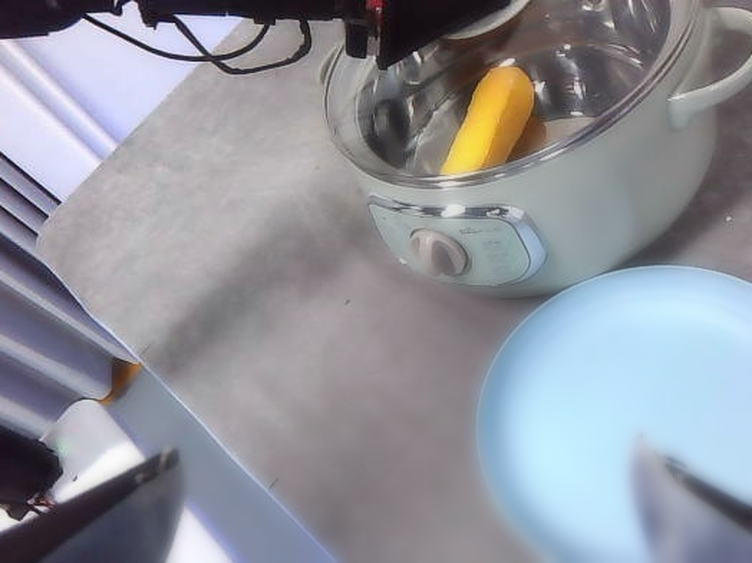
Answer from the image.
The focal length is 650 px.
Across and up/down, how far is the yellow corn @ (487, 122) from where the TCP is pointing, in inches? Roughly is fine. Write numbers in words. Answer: two inches to the right / two inches up
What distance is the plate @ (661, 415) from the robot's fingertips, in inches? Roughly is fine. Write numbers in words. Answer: twelve inches
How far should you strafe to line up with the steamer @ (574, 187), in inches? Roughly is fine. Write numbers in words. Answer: four inches to the right
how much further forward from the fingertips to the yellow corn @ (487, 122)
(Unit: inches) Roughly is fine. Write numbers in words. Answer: fifteen inches
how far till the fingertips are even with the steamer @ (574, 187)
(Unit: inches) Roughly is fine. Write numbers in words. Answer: ten inches
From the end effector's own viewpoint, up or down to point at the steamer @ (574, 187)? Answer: up
